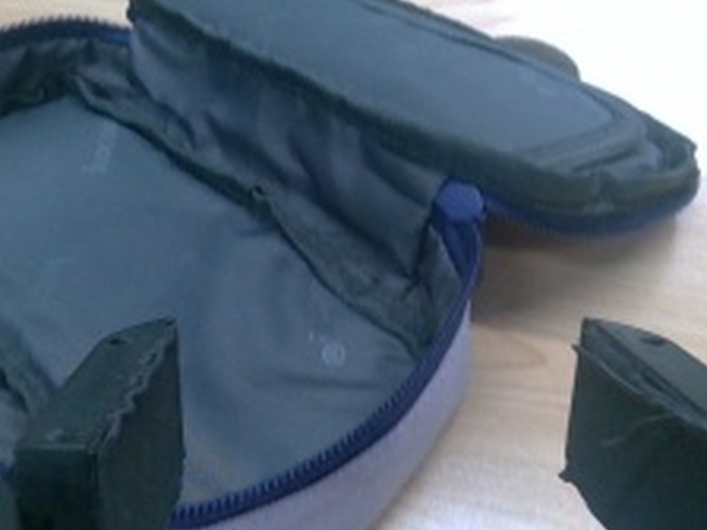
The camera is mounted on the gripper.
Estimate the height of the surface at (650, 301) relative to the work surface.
approximately 0.000 m

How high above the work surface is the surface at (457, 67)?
approximately 0.041 m

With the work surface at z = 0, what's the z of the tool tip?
approximately 0.071 m

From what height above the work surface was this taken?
approximately 0.167 m

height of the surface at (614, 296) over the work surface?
approximately 0.000 m

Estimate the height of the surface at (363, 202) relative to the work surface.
approximately 0.025 m

